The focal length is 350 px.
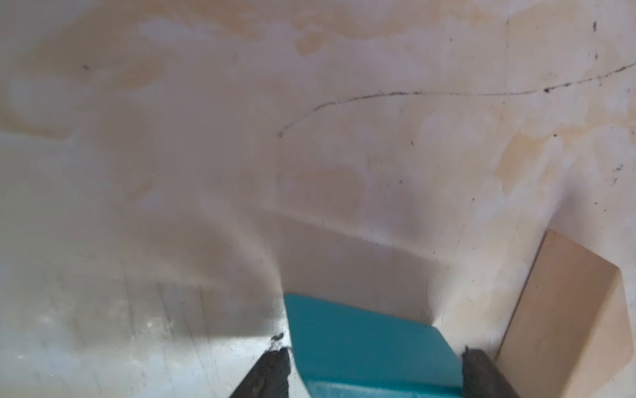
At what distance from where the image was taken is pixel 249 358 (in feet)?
0.37

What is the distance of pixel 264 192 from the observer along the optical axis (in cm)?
9.7

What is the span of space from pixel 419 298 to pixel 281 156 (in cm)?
6.7

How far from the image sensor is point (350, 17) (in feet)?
0.28

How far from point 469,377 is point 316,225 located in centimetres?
5.4

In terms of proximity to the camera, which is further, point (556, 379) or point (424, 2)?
point (556, 379)

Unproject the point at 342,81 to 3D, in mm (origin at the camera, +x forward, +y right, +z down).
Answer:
(91, 7, -29)

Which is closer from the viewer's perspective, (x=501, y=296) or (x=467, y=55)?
(x=467, y=55)

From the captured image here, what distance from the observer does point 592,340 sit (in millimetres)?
104

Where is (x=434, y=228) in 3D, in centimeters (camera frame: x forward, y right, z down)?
(11.2, 3.9, 0.9)

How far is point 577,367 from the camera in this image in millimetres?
107

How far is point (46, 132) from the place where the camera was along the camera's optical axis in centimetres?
8.3

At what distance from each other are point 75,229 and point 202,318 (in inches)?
1.46

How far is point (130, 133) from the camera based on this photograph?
0.09m

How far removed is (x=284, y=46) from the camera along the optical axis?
86mm

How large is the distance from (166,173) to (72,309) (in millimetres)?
39

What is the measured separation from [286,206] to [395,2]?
0.192 ft

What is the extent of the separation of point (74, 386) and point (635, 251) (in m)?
0.20

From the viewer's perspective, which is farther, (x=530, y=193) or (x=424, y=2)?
(x=530, y=193)

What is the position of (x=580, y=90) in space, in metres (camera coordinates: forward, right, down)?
(0.108, 0.090, -0.035)

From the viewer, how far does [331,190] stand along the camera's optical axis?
0.331 ft
